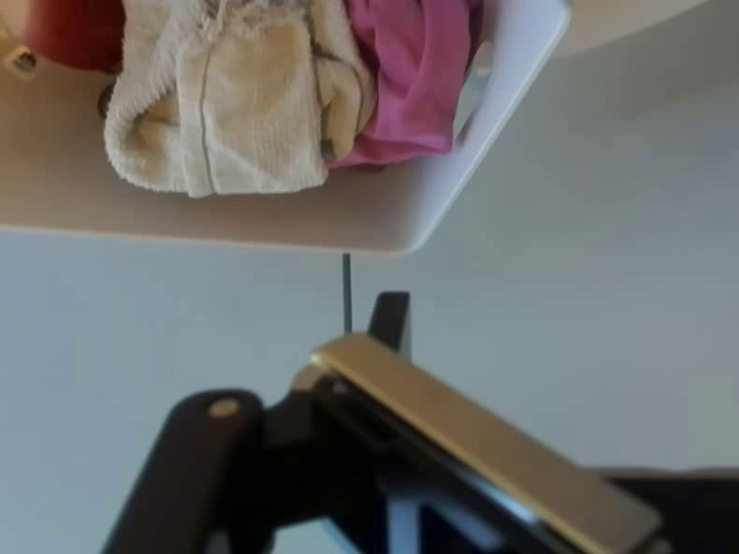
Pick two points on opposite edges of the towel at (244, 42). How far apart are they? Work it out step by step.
Real size ≈ 13.5 cm
Opposite edges: (123, 46), (350, 40)
Apparent size = √((350 - 123)² + (46 - 40)²) = 227 px
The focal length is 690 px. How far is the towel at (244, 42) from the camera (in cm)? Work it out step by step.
Distance from the camera = focal length × real size / apparent size = 690 × 13.5 / 227 = 41.0 cm
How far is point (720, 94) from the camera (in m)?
0.823
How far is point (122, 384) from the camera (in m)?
0.987
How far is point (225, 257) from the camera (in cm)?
101.1
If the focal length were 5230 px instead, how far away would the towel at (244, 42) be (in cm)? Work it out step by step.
Distance from the camera = focal length × real size / apparent size = 5230 × 13.5 / 227 = 311.0 cm
